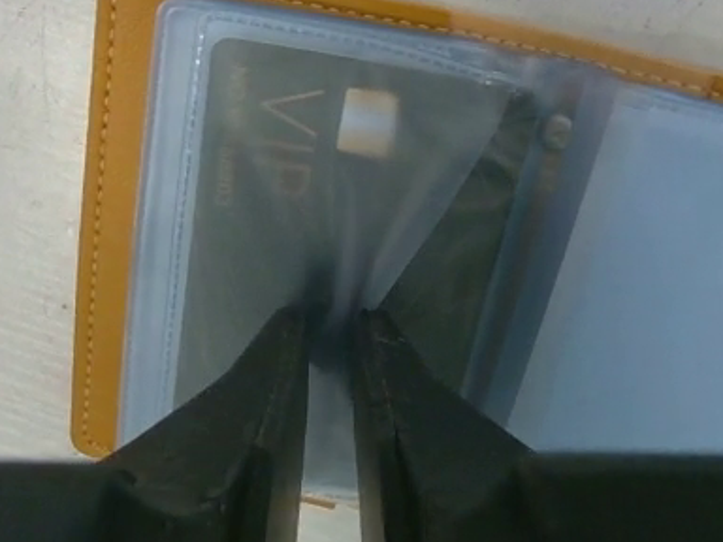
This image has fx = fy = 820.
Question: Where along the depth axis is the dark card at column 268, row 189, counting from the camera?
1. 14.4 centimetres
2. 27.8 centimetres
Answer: 1

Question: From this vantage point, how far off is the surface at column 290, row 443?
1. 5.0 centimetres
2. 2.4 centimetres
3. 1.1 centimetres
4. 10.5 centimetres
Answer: 4

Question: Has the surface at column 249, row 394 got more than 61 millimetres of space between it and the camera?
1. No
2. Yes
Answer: 2

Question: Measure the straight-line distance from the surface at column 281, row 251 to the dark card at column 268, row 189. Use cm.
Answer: 1.2 centimetres

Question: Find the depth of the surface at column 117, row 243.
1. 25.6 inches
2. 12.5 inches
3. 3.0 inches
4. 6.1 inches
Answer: 4

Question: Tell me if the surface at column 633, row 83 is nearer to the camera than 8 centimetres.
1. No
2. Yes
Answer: 1

